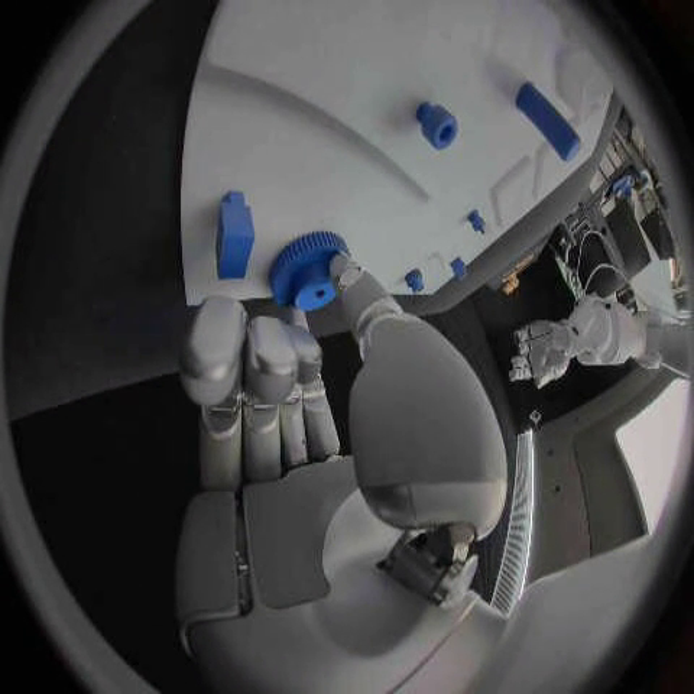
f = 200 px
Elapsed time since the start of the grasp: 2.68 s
[request] How much more remote from the camera is the spot at (450, 252) than the spot at (430, 195)? Report lengths in inches.
[reply] About 4.1 inches
[request] depth from camera for the gear located at (305, 269)
Report lengths in inches.
[reply] About 4.6 inches
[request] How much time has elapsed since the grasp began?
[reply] The elapsed time is 2.68 seconds.
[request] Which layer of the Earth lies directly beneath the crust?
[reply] The mantle.
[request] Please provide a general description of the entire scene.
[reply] A grey robotic hand reaches towards a toothed wheel at the edge of a pale surface. Several other blue pieces of various shapes rest on the surface. Another robotic hand and some equipment are visible on the right.
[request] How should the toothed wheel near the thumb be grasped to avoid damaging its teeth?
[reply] Gently, by its central hub.
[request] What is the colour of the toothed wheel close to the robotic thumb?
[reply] The toothed wheel is blue.
[request] Which one is closer up, the spot at (269, 249) or the blue block located at (234, 236)?
[reply] The blue block located at (234, 236)
[request] Please report the distance between the lens and the spot at (451, 180). Report lengths in inches.
[reply] About 4.2 inches
